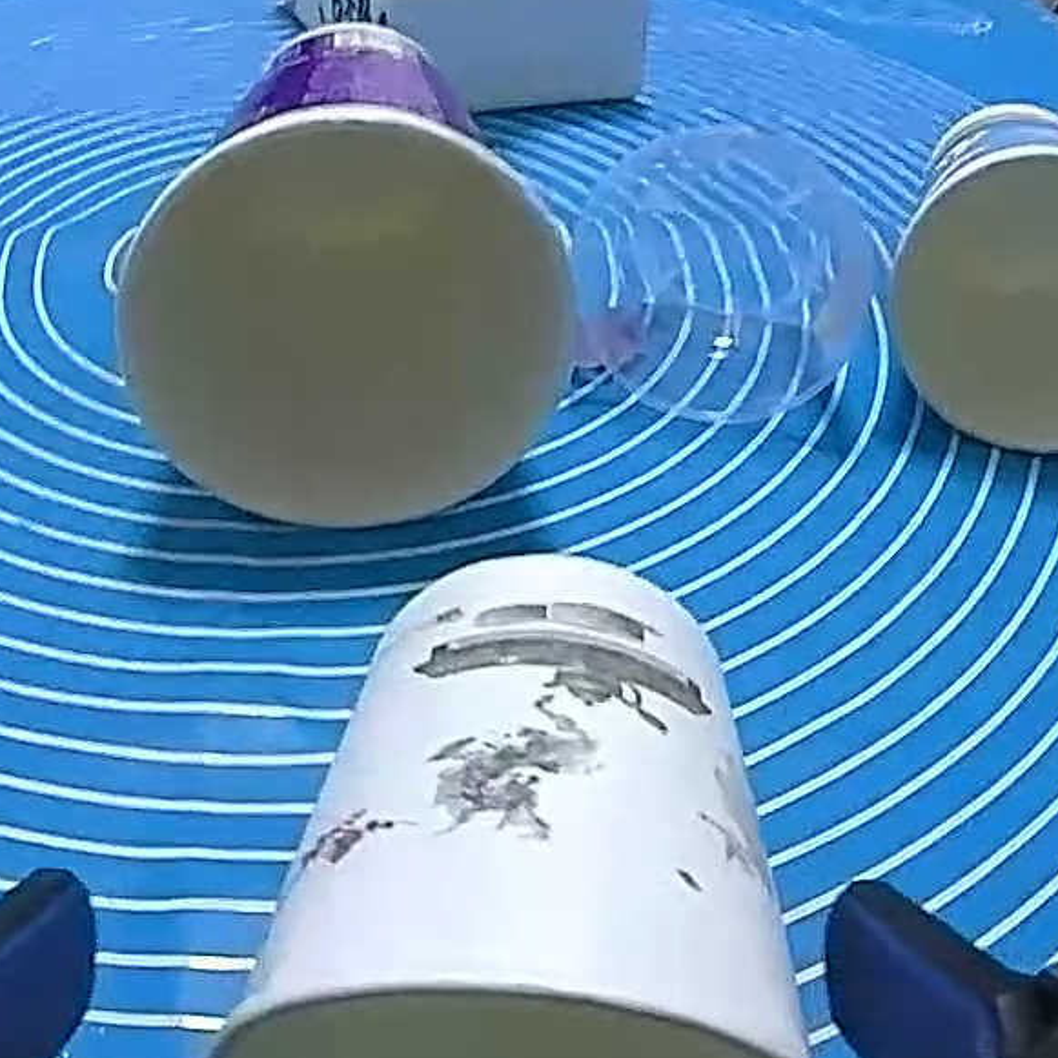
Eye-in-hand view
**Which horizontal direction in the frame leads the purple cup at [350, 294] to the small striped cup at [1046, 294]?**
right

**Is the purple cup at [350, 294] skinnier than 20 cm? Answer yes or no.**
Yes.

